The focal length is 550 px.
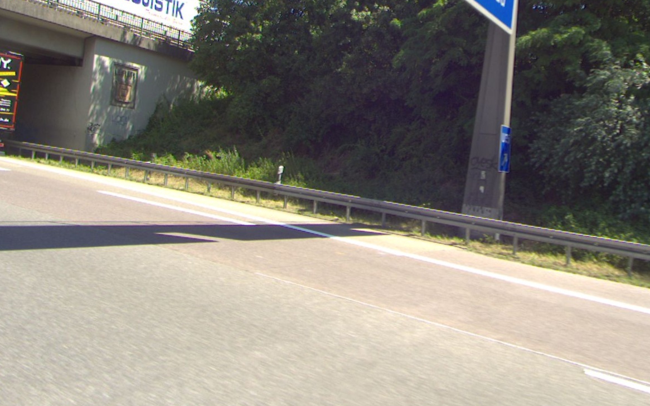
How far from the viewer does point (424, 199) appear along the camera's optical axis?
17922mm

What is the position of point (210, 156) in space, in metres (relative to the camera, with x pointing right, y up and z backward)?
(-4.85, 1.96, -24.60)

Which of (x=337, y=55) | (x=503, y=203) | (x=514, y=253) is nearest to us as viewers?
(x=514, y=253)

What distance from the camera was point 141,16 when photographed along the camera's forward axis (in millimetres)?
34012

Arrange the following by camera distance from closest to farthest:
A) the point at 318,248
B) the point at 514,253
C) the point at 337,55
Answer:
the point at 318,248, the point at 514,253, the point at 337,55

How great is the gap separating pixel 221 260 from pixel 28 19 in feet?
78.7

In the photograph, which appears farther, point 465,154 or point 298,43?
point 298,43

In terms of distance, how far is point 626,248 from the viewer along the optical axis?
1093 centimetres

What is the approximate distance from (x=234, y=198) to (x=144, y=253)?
12.1 metres

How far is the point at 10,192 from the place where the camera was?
1400 cm

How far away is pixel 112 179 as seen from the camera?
23.3 m

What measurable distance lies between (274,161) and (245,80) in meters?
5.74

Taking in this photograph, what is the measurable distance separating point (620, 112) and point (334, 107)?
1235cm

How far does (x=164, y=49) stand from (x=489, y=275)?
27.0 m

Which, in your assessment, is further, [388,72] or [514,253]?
[388,72]

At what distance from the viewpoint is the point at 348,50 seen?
24.1 m

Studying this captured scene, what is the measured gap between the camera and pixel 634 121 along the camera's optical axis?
46.9 feet

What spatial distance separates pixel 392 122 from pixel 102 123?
16230mm

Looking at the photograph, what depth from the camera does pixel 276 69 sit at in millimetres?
27468

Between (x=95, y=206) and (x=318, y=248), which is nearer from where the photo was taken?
(x=318, y=248)

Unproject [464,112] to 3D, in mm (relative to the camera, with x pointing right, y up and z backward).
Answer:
(5129, 3200, -19657)

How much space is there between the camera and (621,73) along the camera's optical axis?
14.1 meters

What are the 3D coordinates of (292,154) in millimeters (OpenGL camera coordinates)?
(-1385, 2112, -24915)
